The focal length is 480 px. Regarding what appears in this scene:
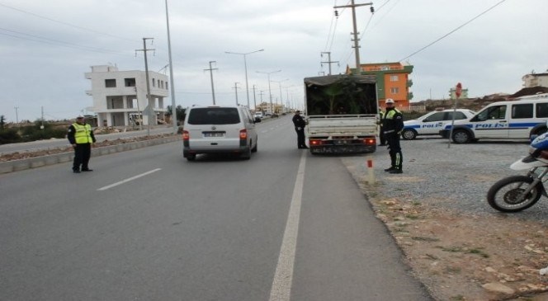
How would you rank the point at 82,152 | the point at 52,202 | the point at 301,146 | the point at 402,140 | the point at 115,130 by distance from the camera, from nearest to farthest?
the point at 52,202 → the point at 82,152 → the point at 301,146 → the point at 402,140 → the point at 115,130

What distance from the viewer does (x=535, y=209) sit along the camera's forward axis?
6961 mm

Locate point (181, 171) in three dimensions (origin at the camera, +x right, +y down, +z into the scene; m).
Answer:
(-2.54, 0.56, 13.16)

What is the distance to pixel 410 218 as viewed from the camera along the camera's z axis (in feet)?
21.8

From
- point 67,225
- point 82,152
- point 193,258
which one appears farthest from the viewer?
point 82,152

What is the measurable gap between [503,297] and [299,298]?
1.64 m

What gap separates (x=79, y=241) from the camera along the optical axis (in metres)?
5.86

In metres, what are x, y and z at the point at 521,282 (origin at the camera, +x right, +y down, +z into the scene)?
(2.15, 1.15, 4.18)

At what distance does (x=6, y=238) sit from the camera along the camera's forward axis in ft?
20.0

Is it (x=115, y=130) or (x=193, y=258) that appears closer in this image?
(x=193, y=258)

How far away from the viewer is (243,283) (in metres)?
4.33

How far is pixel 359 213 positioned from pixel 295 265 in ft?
8.41

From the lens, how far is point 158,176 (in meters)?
12.2

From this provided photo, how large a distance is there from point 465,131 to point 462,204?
1368 cm

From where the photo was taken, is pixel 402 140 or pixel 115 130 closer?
pixel 402 140

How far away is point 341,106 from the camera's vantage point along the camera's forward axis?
1730 centimetres

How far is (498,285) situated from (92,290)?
352 cm

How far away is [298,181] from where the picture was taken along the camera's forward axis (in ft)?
35.2

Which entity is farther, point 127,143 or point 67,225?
point 127,143

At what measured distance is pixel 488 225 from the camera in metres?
6.12

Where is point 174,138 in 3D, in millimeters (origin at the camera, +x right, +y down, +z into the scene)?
(-6741, -839, 32625)

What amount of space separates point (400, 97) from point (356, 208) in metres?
75.1

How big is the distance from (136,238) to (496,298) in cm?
404
